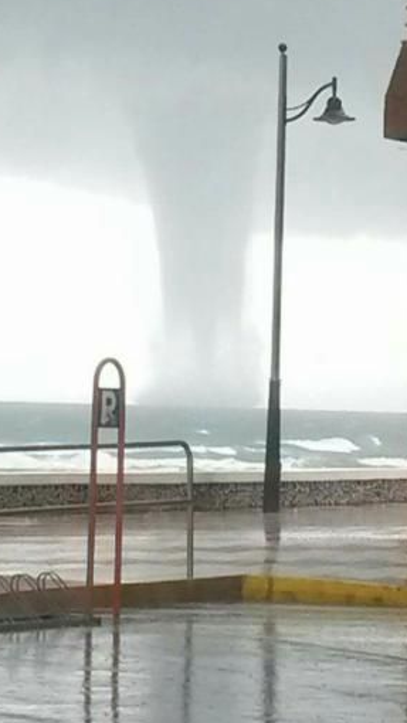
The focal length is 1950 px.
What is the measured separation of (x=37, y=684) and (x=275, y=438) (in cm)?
2066

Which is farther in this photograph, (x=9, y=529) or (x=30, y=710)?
(x=9, y=529)

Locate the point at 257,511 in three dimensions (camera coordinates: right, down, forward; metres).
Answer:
(0.88, 2.45, 32.07)

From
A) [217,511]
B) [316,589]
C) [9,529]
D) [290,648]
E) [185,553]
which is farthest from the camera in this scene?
[217,511]

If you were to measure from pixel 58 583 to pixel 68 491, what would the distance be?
13.5 m

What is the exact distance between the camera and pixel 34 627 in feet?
47.7

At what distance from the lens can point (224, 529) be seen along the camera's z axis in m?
26.5

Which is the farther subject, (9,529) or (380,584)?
(9,529)

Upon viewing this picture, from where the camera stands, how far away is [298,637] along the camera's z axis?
1434 centimetres

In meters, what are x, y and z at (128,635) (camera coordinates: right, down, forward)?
(-0.54, 1.99, 14.20)

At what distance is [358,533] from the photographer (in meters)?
25.7

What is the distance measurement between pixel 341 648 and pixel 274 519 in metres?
15.7

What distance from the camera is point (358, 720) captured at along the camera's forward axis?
33.7ft

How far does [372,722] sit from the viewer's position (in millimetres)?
10271

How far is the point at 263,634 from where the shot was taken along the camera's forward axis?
14.5 metres

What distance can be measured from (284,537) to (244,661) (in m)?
11.9

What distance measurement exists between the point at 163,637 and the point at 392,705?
3.48 metres

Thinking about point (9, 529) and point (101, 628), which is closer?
point (101, 628)

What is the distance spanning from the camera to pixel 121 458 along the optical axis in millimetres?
14494

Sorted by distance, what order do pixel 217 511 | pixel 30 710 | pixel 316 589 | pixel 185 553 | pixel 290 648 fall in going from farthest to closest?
pixel 217 511 → pixel 185 553 → pixel 316 589 → pixel 290 648 → pixel 30 710

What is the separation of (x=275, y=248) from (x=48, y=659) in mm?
21112

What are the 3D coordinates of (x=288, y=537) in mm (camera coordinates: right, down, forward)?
(1066, 2211, 24534)

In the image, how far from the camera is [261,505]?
3279 cm
